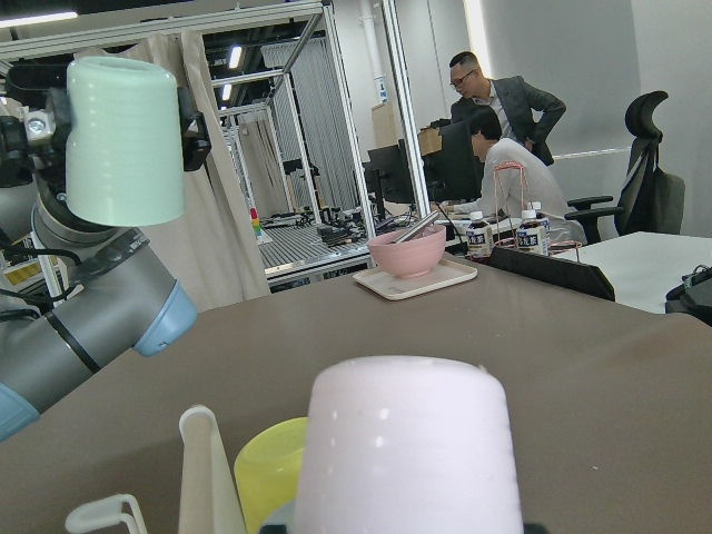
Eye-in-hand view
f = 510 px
which is nearer, pixel (120,76) or pixel (488,352)
A) pixel (120,76) B) pixel (488,352)
Answer:
A
Depth estimate for pixel (171,196), please.
A) 0.635 m B) 0.353 m C) 1.142 m
Answer:
B
Camera distance of pixel (376,327)?
A) 0.573 m B) 0.937 m
Answer:
B
Could you estimate how much farther pixel (206,83) is from the camera than pixel (614,316)?
A) 3.694 m B) 6.979 m C) 1.035 m D) 1.955 m
Answer:
C
In this picture, how far from the camera is pixel (340,395)?
A) 0.064 m B) 0.132 m C) 0.271 m D) 0.031 m
Answer:
B
